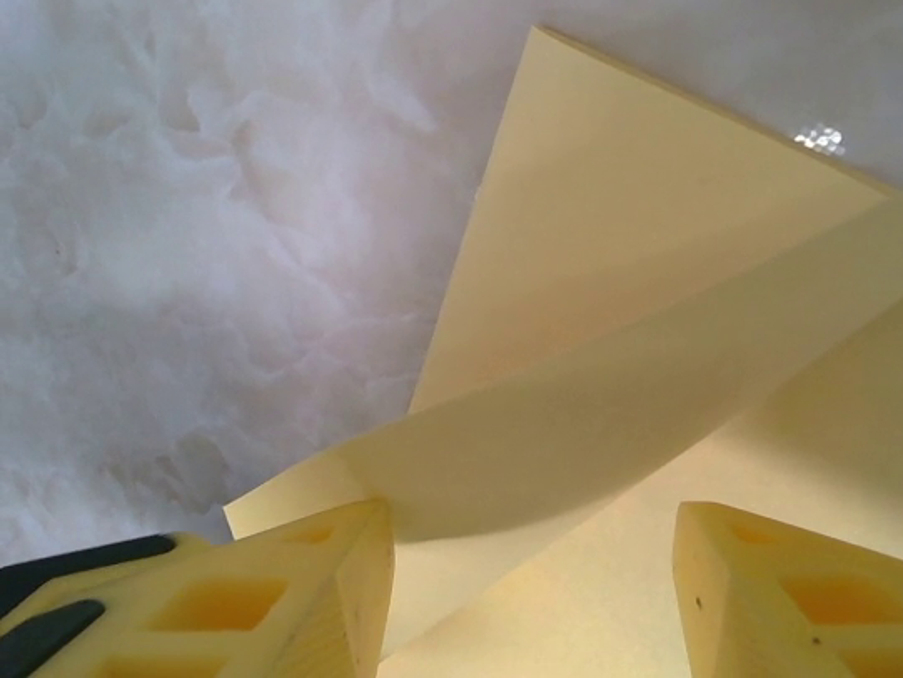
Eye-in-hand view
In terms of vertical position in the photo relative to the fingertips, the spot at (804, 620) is further down.
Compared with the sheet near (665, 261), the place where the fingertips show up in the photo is lower.
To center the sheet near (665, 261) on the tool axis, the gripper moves 0.8 inches to the right and 1.2 inches up.
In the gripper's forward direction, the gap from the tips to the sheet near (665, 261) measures 1.0 inches.
